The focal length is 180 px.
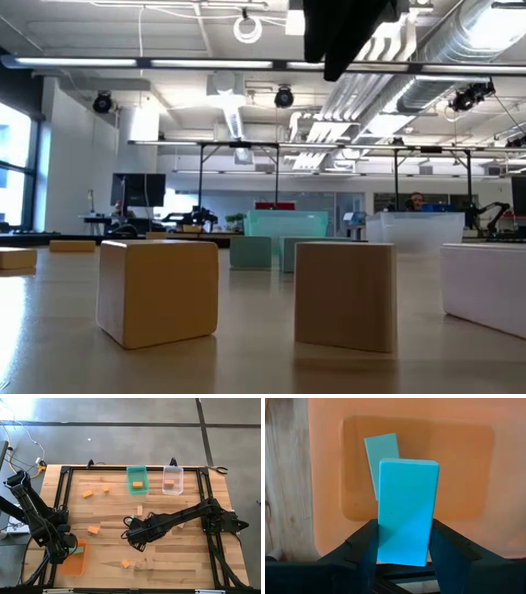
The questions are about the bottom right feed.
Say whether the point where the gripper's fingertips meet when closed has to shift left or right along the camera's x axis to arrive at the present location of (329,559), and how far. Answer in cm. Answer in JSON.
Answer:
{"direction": "left", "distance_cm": 2.8}

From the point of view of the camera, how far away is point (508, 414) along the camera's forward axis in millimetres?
197

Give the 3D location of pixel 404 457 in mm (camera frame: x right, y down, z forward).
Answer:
(9, -41, 186)

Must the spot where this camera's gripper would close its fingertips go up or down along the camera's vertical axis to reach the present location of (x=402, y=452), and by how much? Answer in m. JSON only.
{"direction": "up", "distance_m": 0.065}

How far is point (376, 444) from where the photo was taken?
0.535 ft

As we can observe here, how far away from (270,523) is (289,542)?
0.028 metres

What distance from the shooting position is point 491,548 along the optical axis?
0.748 ft

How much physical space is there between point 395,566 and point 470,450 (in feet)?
0.503

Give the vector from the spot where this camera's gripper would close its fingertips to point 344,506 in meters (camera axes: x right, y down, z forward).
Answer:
(-0.061, -0.009, 0.078)

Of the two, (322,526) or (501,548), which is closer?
(322,526)

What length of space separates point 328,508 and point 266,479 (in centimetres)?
6.6

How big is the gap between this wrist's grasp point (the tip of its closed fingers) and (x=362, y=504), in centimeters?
9.2

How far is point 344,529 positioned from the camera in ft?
0.637

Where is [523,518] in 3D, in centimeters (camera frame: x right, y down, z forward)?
(16.3, 2.8, 22.9)

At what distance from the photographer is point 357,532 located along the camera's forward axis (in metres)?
0.083

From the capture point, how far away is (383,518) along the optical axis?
93 millimetres

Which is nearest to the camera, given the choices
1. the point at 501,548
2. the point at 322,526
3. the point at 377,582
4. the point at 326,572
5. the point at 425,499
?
the point at 326,572

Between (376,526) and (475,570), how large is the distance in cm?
5.1

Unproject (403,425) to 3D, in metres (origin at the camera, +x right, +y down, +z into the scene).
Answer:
(0.008, -0.072, 0.179)

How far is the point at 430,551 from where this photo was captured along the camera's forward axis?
0.096m

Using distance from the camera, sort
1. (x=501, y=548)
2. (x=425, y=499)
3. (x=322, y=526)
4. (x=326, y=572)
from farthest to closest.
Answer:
1. (x=501, y=548)
2. (x=322, y=526)
3. (x=425, y=499)
4. (x=326, y=572)

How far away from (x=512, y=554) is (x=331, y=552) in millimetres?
253

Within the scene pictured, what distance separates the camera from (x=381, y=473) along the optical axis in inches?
3.42

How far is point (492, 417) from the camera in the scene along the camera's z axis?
19.4 centimetres

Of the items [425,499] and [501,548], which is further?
[501,548]

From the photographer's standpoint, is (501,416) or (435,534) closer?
(435,534)
